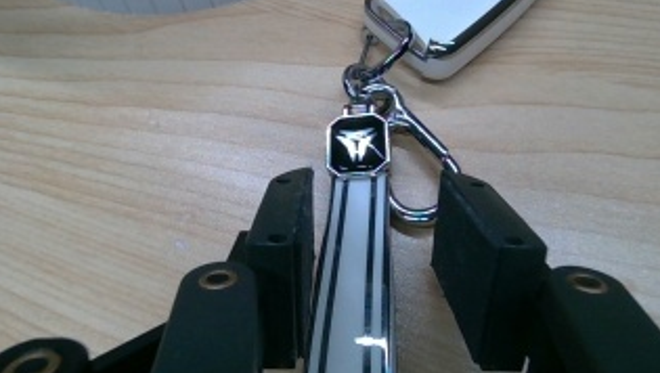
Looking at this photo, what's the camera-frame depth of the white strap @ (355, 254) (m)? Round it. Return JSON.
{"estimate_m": 0.09}
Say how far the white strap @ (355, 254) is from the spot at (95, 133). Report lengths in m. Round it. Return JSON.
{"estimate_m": 0.10}
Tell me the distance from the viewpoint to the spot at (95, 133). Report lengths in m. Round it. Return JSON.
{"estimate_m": 0.14}
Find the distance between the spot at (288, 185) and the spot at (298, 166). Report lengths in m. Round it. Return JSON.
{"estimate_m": 0.04}
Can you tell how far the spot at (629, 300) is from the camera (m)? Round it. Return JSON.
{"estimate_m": 0.06}
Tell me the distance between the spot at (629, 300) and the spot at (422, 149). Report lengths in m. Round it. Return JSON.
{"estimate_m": 0.07}
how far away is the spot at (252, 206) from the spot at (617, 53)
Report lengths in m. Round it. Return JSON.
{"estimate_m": 0.12}
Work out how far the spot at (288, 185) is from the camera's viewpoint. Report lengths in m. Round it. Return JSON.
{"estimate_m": 0.09}
